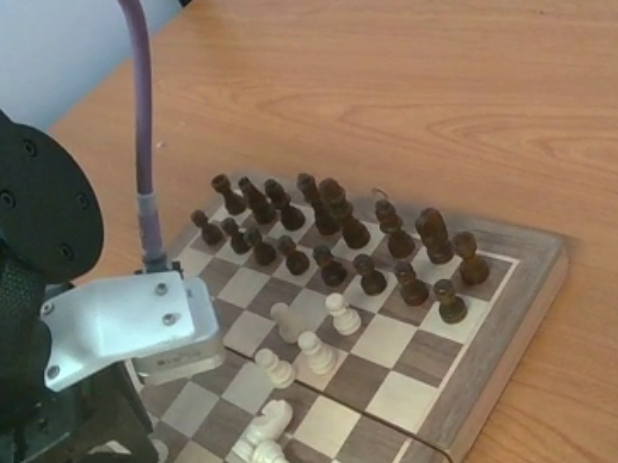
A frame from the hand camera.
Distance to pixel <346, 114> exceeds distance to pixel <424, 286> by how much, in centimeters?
Close to 21.0 centimetres.
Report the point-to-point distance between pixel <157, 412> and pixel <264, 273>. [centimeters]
11.5 centimetres
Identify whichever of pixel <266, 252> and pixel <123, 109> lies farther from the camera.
Pixel <123, 109> is the more distant one.
